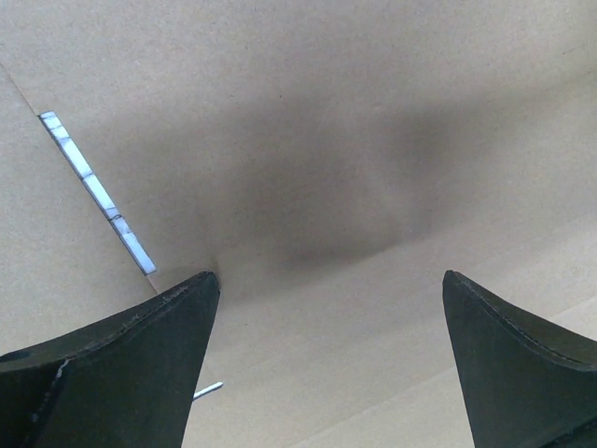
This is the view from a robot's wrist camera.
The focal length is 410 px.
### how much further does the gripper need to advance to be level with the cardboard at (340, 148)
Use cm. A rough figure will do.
Close to 3 cm.

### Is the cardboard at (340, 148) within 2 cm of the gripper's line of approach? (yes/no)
No

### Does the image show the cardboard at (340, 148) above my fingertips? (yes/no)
Yes.

